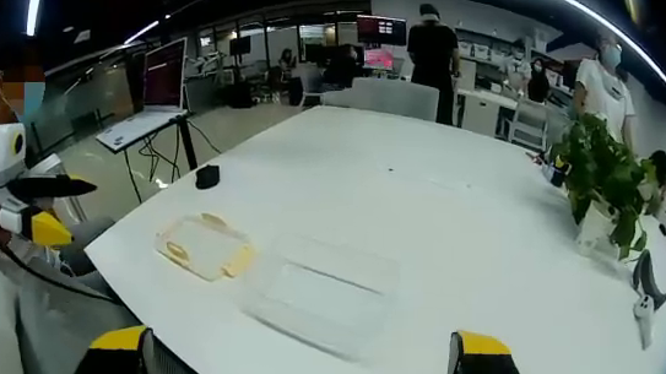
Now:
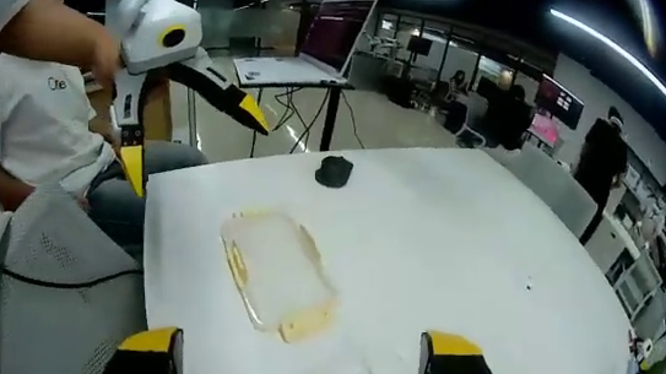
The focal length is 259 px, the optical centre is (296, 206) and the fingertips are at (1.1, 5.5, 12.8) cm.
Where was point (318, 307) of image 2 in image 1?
[239, 248]
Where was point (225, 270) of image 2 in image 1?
[169, 265]
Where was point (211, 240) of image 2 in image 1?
[151, 255]
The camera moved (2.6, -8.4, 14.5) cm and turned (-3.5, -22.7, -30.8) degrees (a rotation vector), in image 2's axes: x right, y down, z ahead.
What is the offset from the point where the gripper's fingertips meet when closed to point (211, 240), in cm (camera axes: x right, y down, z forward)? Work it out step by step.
In image 1: (151, 255)
Lens distortion: too large to triangulate
Depth ≈ 33.9 cm
Right of the camera ≈ -11.6 cm
Down from the camera ≈ 4.7 cm
Offset = (right, down, depth) - fingertips = (-11.6, 4.7, 33.9) - (1.1, 5.5, 12.8) = (-12.7, -0.8, 21.1) cm
Is that point where the fingertips would close? no
